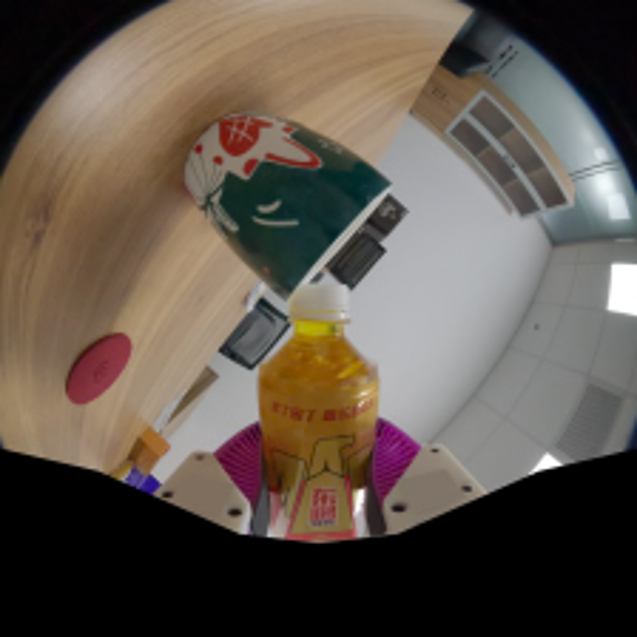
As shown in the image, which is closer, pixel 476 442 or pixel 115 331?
pixel 115 331

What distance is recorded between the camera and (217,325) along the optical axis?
0.496m

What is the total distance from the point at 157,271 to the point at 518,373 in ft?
7.639

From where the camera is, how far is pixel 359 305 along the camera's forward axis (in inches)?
70.73

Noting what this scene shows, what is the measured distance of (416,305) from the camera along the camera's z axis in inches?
71.00

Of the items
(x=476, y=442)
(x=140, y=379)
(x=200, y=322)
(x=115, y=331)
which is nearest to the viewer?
(x=115, y=331)

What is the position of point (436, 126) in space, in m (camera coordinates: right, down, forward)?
(1.118, -1.830, 1.623)

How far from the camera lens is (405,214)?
56.3 centimetres

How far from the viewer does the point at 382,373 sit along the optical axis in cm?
185.5

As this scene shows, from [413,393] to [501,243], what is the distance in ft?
5.271

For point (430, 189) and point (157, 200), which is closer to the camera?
point (157, 200)

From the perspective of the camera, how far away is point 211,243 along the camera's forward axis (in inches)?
8.59

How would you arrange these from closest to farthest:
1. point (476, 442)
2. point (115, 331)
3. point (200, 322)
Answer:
1. point (115, 331)
2. point (200, 322)
3. point (476, 442)

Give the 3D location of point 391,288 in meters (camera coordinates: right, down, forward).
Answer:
(0.526, -0.211, 1.787)

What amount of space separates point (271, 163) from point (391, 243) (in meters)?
1.818

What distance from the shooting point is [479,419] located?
64.59 inches

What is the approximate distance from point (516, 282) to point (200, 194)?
2580 mm

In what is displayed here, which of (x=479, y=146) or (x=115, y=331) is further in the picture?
(x=479, y=146)

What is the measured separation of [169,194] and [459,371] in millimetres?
2243

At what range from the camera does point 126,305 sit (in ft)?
0.492

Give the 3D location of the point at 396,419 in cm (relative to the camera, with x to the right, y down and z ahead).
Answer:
(64.6, 86.3, 190.2)

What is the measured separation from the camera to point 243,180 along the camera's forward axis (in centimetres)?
9.2

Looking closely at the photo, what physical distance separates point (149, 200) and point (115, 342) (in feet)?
0.384
